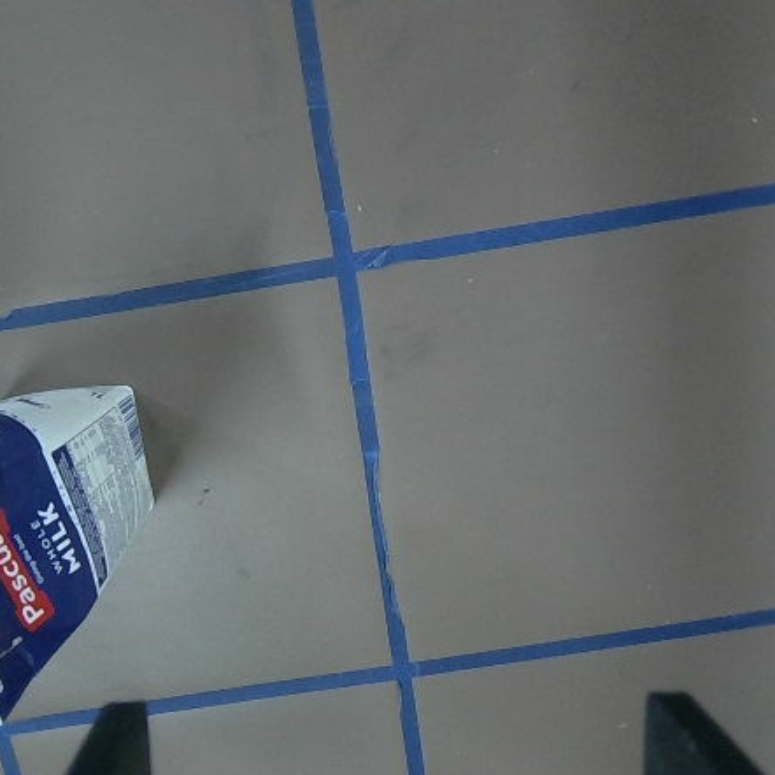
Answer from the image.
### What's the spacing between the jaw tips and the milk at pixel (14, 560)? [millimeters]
~182 mm

